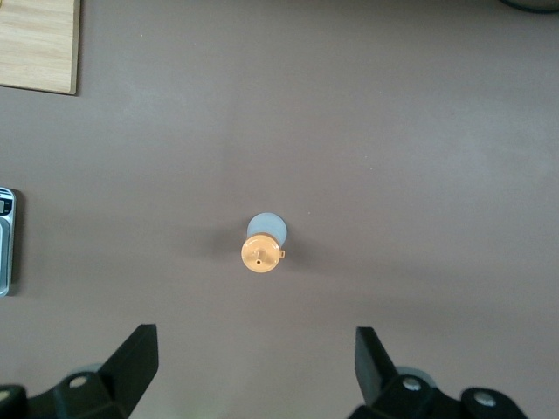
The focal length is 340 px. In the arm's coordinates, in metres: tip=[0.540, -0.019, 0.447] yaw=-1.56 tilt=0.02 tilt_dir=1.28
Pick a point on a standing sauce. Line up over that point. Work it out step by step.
Standing sauce: at (263, 247)
Where the gripper would land: (278, 217)
Error right in the picture ~ -0.018 m
Error up in the picture ~ -0.021 m
Picture right, in the arm's axes = (cos(yaw), sin(yaw)) = (cos(-1.56), sin(-1.56)) = (0.011, -1.000)
Picture up, in the arm's axes = (-sin(yaw), cos(yaw)) = (1.000, 0.011)
Move = error right * picture right + error up * picture up = -0.018 * (0.011, -1.000) + (-0.021) * (1.000, 0.011) = (-0.021, 0.018) m
Target = tip + move = (0.540, -0.019) + (-0.021, 0.018) = (0.519, -0.001) m
Distance to move = sqrt((-0.021)**2 + 0.018**2) = 0.028 m
Lined up to begin with (within 0.02 m)? 0.028 >= 0.02, so no
